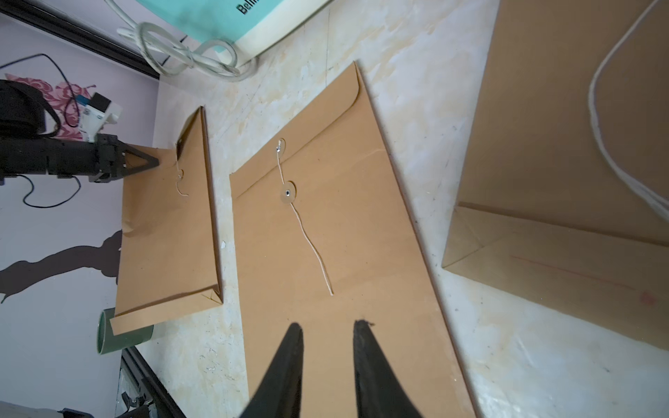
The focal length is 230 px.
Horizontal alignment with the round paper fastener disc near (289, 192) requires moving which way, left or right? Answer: Left, I think.
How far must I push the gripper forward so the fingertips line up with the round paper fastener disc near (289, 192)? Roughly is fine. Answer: Looks like 17cm.
